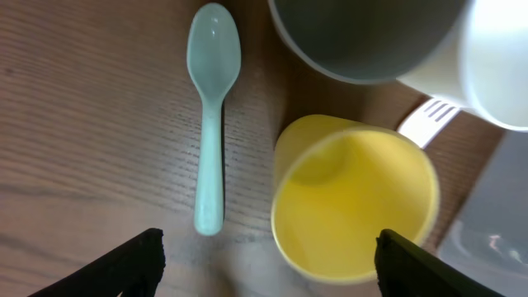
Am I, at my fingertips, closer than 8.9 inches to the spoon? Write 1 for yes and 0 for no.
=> 1
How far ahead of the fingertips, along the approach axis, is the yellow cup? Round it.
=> In the pointing direction, the distance still to close between the jaws and the yellow cup is 3 inches.
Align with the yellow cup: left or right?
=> To reach the yellow cup, the hand has to go right.
